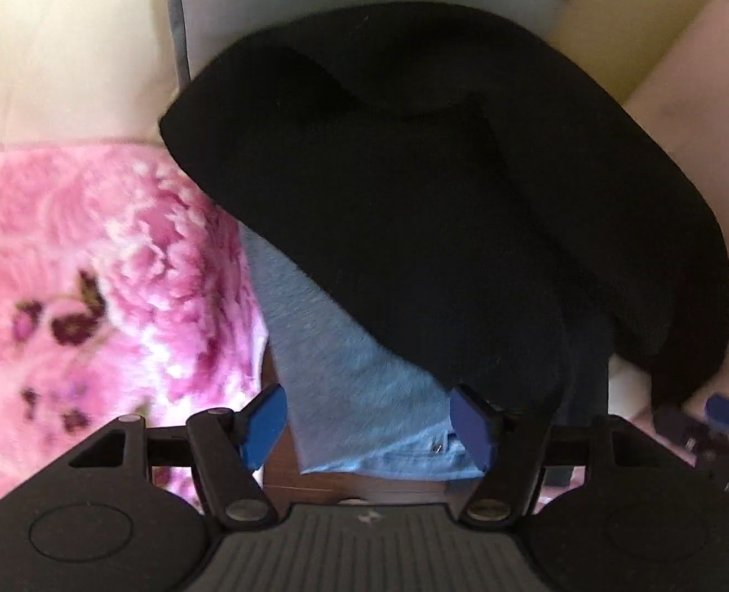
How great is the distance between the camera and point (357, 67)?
0.758 ft

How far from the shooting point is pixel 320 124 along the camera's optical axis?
0.245 m

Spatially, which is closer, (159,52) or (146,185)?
(159,52)

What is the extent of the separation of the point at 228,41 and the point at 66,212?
0.748 ft

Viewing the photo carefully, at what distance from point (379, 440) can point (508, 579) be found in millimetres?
219

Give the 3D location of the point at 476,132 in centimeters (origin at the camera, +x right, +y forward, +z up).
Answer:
(7.4, 24.9, 10.8)

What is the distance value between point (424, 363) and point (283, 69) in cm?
21.2

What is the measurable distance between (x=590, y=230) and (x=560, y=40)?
1.212 feet

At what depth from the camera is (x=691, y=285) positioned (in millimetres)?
303

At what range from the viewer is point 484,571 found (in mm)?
47

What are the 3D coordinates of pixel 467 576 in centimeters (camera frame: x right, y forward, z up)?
(1.4, 4.6, -3.9)

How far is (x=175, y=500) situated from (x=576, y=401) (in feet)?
0.895

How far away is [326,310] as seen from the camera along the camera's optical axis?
274 millimetres

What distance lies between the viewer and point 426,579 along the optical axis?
4.6 cm

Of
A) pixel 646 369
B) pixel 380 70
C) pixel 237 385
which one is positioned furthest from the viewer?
pixel 237 385

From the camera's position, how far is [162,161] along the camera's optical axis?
0.354 meters

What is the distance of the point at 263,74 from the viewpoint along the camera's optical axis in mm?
236

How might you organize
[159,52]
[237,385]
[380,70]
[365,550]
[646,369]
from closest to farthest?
[365,550] → [380,70] → [159,52] → [646,369] → [237,385]

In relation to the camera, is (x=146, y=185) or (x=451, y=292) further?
(x=146, y=185)

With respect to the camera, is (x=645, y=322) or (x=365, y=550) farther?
(x=645, y=322)

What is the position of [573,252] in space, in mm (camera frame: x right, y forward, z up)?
(146, 261, 30)

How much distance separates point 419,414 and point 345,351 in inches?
2.50

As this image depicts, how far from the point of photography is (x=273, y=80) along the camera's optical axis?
23.8 centimetres
